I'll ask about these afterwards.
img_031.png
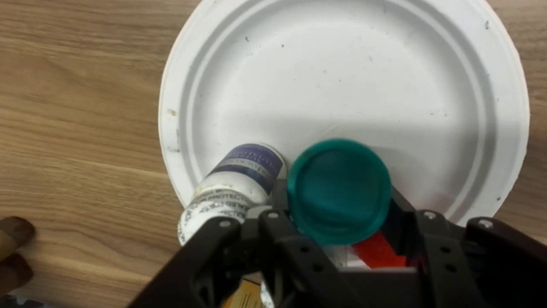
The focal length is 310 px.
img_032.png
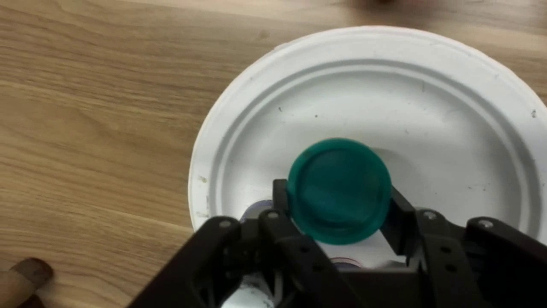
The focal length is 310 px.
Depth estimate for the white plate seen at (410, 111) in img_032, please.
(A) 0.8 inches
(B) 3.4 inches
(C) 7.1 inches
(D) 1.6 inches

C

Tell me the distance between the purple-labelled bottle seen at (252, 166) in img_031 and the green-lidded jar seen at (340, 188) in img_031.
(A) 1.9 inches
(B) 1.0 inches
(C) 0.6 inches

A

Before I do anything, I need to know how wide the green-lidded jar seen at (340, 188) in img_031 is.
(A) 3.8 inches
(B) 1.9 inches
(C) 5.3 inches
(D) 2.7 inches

B

